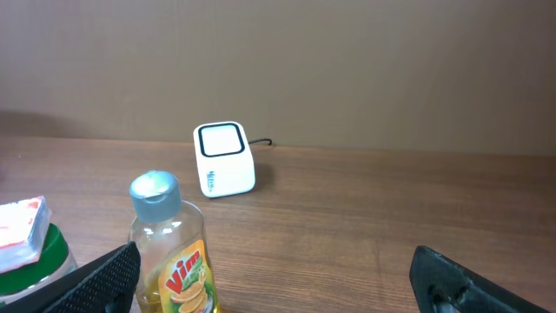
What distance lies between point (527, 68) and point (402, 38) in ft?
0.750

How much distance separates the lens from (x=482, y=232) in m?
0.375

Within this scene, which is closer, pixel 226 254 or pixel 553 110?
pixel 226 254

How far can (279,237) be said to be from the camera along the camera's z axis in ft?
1.224

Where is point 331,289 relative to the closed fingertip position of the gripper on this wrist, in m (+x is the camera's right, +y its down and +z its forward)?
(0.061, 0.108, 0.206)

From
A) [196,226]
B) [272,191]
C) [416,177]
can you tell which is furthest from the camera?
[416,177]

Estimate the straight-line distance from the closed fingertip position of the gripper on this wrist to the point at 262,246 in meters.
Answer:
0.278

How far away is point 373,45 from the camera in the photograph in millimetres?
524

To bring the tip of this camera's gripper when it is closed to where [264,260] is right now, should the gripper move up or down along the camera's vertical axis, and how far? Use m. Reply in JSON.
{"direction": "down", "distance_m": 0.091}

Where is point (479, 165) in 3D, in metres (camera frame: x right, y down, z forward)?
(0.395, 0.019, 0.541)

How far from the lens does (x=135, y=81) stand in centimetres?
63.0

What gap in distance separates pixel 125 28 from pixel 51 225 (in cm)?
46.3

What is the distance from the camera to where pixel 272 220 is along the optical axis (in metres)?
0.407

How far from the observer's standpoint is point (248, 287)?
305mm

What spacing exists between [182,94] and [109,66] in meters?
0.175

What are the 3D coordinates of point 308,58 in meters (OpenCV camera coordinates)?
(0.066, -0.191, 0.552)

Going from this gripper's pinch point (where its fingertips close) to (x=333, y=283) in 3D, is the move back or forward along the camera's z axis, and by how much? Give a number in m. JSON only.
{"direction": "forward", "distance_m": 0.212}

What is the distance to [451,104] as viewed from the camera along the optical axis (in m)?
0.550

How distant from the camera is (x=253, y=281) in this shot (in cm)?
31.2

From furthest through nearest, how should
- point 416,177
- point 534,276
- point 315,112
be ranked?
point 315,112, point 416,177, point 534,276

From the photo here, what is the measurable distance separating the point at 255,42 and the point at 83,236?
438mm

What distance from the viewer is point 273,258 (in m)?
0.340

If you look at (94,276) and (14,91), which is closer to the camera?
(94,276)

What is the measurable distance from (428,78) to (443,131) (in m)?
0.119

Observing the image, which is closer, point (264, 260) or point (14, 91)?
point (264, 260)

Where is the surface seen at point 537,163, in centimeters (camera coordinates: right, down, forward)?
(51.0, 1.4, 54.3)

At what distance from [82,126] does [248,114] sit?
1.425 feet
